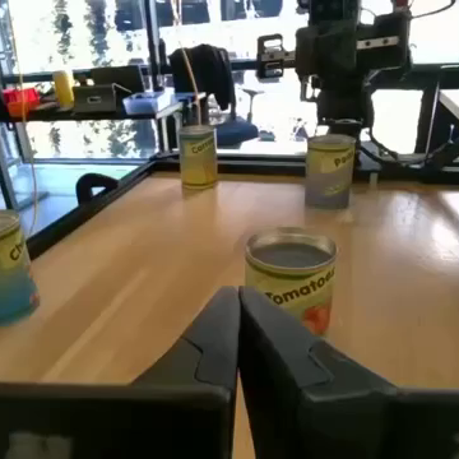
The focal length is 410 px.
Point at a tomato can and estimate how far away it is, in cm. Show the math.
Pixel: (290, 254)
Endpoints: (246, 275), (332, 283)
Size in the image = √((332 - 246)² + (283 - 275)²) = 86 px
Actual size ≈ 6.1 cm
Distance from the camera = focal length × actual size / size in the image = 410 × 6.1 / 86 = 29.1 cm
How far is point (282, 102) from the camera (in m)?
3.092
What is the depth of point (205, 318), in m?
0.085
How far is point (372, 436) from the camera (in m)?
0.040
